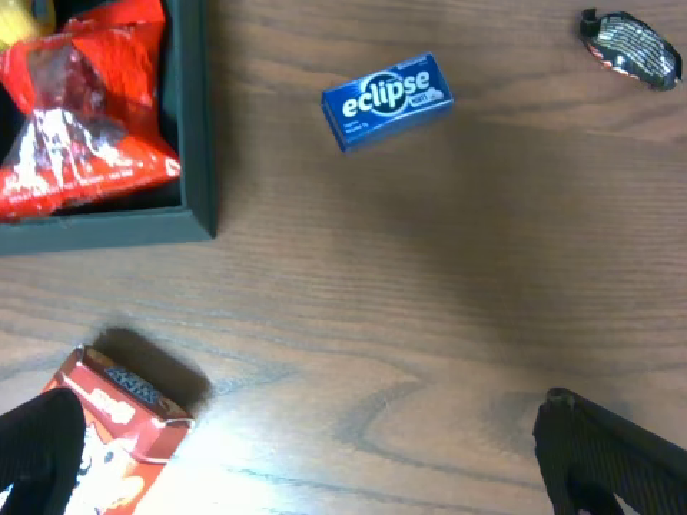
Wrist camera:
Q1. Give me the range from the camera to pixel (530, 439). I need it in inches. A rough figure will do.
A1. 12 inches

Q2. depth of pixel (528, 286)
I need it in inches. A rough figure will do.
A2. 12 inches

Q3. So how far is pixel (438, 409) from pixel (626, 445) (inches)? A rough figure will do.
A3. 9 inches

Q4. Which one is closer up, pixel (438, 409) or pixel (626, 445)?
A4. Pixel (626, 445)

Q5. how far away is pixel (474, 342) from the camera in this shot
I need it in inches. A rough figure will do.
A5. 12 inches

